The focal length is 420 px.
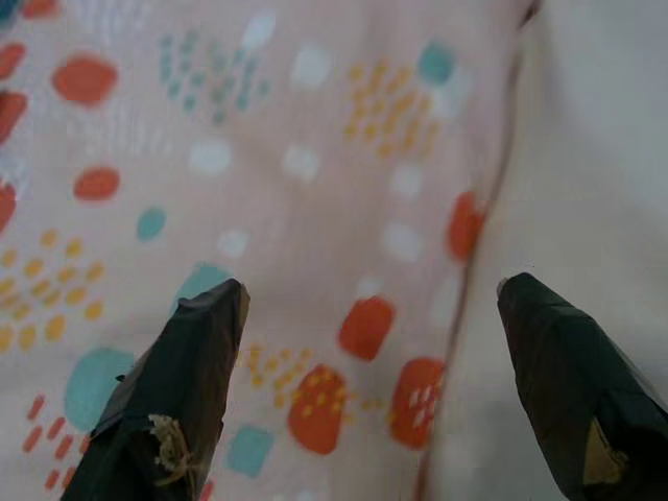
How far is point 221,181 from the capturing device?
19.2 cm

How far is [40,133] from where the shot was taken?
188 millimetres

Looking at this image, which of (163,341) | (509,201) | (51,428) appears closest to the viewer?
(163,341)

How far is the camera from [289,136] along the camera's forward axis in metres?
0.20

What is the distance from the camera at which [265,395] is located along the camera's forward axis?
18.4 cm

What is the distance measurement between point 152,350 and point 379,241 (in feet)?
0.48

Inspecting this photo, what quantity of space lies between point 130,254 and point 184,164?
0.05 metres

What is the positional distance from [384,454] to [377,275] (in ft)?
0.27

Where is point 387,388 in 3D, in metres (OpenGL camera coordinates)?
(0.026, -0.068, -0.201)

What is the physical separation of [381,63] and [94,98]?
0.457 feet

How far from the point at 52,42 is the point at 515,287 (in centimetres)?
22.2

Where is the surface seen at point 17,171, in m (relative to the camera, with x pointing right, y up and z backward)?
(-0.137, 0.032, -0.182)

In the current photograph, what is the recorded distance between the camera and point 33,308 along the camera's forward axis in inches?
6.77

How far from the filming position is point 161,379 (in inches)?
2.68

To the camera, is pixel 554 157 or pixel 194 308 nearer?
pixel 194 308

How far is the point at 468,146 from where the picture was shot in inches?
8.95

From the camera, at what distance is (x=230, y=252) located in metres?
0.19

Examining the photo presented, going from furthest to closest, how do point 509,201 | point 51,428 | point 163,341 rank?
point 509,201 → point 51,428 → point 163,341

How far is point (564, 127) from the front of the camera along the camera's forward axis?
0.22 m

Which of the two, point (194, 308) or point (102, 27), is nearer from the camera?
point (194, 308)

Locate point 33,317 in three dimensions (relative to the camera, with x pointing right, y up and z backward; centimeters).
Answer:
(-12.2, -2.9, -17.1)

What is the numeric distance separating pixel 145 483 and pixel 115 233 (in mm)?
145
